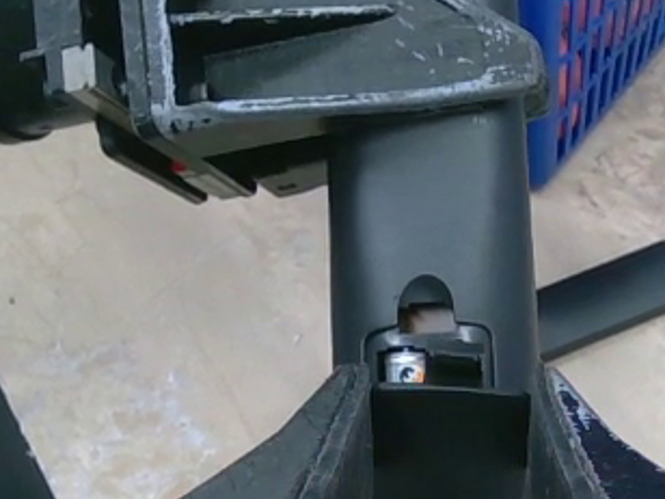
[INFO] the surface at (31, 104) depth (from camera): 22.2 cm
[INFO] the surface at (214, 145) camera distance: 19.4 cm
[INFO] d(the surface at (24, 333), the surface at (214, 145)): 35.8 cm
